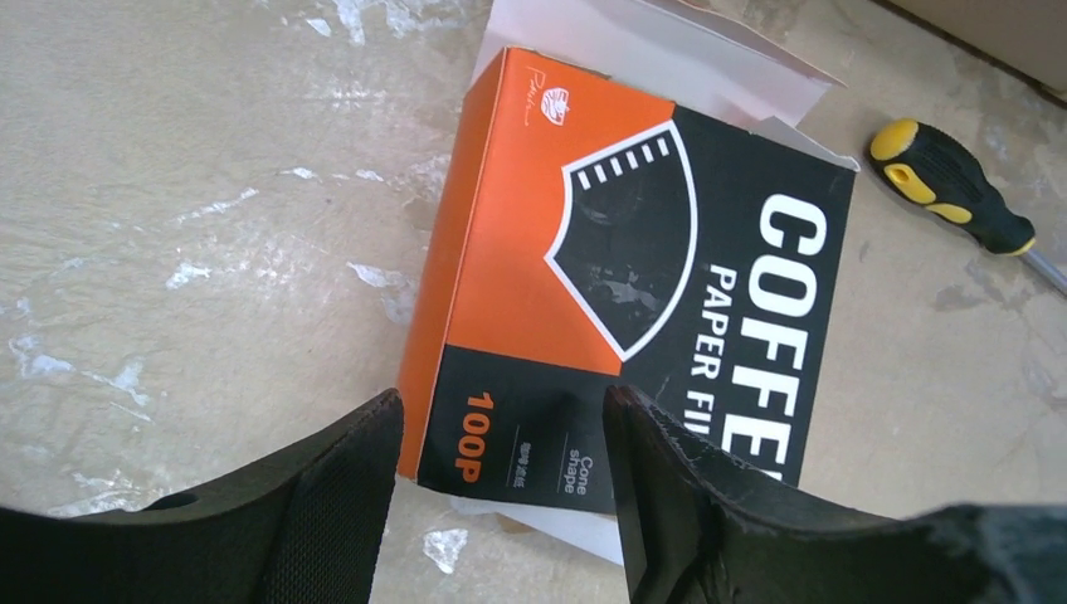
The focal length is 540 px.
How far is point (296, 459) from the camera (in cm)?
9.1
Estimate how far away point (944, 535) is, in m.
0.035
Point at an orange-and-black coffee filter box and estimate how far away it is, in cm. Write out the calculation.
Position in the image: (638, 229)
Edge pixels: (582, 508), (664, 100)
Apparent span = sqrt((664 - 582)^2 + (508 - 100)^2) = 416 px
True span ≈ 12.9 cm
Depth = focal length * true span / apparent span = 540 * 12.9 / 416 = 16.7 cm
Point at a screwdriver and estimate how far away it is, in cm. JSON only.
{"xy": [924, 162], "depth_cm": 23.7}
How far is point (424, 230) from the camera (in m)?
0.203
